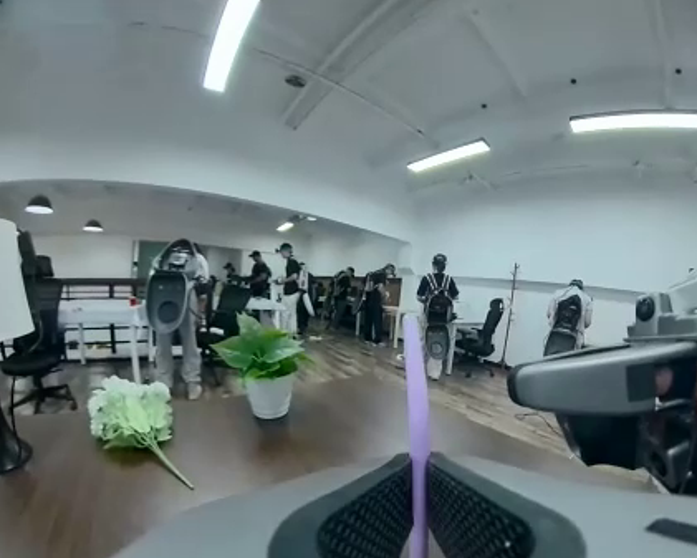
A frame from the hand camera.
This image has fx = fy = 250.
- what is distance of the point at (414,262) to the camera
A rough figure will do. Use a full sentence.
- The point at (414,262) has a depth from the camera of 4.9 m.
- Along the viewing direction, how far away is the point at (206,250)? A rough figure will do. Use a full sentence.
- The distance between the lens and the point at (206,250) is 5.1 m.
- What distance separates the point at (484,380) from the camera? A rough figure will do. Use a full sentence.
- The photo places the point at (484,380) at a depth of 2.8 m.
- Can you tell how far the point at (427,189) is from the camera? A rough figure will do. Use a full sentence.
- The point at (427,189) lies at roughly 4.8 m from the camera.
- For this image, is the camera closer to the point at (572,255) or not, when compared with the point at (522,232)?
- yes
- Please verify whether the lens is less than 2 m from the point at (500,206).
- no
